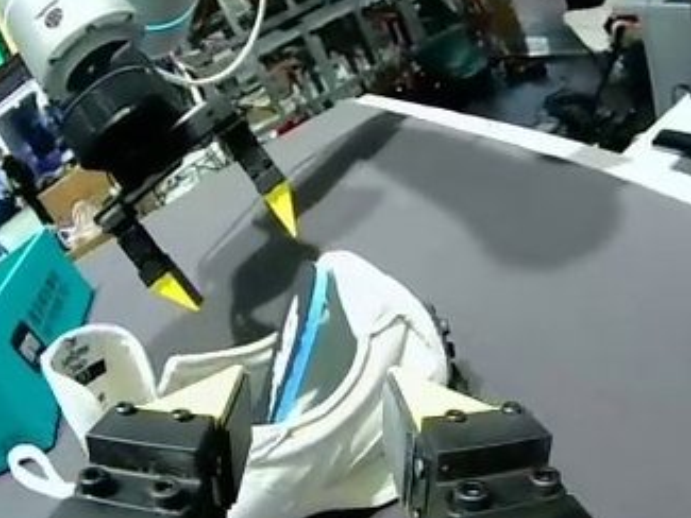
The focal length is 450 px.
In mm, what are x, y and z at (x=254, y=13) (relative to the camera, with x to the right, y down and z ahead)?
(-450, -1199, 1948)

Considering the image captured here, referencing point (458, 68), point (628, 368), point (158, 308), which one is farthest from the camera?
point (458, 68)

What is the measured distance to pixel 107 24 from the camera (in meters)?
0.25

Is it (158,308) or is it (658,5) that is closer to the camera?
(158,308)

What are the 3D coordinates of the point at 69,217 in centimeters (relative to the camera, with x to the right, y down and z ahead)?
(-187.6, -23.5, 264.8)

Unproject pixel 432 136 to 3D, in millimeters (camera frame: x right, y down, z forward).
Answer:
(121, -167, 599)

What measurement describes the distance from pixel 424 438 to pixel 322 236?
0.43m

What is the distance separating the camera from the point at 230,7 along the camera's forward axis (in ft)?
6.27

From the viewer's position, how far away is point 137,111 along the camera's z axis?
224mm

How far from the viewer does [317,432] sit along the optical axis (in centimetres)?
18.1

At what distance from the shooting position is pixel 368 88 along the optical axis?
95.63 inches

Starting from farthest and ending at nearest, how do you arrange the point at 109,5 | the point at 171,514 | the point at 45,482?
the point at 109,5, the point at 45,482, the point at 171,514

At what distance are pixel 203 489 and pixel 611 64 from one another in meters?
2.30

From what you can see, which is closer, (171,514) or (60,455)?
(171,514)

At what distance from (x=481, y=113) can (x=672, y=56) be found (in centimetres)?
158.0

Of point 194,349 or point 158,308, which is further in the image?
point 158,308

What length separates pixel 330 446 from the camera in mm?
187

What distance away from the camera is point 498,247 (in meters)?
0.36

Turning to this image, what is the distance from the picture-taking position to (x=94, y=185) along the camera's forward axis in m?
2.74

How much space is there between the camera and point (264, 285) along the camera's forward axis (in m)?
0.47

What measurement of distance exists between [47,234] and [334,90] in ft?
6.57

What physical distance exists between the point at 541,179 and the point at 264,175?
269 millimetres

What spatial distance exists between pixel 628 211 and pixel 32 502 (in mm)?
605
